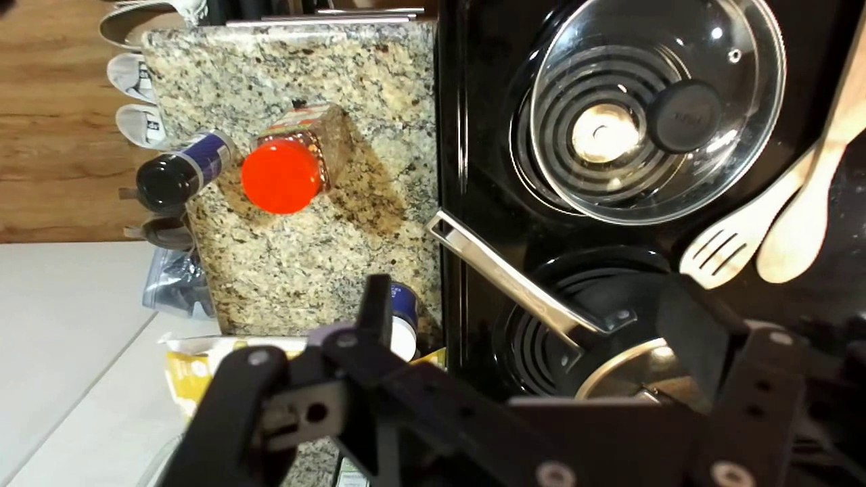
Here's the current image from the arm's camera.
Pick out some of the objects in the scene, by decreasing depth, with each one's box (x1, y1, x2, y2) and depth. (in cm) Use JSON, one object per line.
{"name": "clear plastic bag", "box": [142, 248, 215, 320], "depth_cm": 93.6}
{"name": "white shoe", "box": [116, 104, 168, 150], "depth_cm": 89.2}
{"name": "white shoe", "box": [106, 53, 156, 104], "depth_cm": 83.7}
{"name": "yellow plastic bag", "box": [164, 336, 306, 419], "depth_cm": 59.4}
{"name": "wooden slotted spatula", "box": [679, 146, 815, 289], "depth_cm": 49.7}
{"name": "wooden slotted spatula", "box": [756, 9, 866, 283], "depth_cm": 48.6}
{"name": "black frying pan", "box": [547, 273, 666, 397], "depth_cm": 45.6}
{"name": "glass pot lid", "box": [530, 0, 785, 225], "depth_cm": 42.8}
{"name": "black electric stove", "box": [437, 0, 866, 398], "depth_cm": 41.9}
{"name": "glass pot lid", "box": [575, 338, 712, 413], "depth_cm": 41.8}
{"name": "black cap bottle", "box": [136, 130, 237, 215], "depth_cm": 41.7}
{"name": "red lid spice jar", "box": [241, 104, 350, 214], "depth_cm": 37.0}

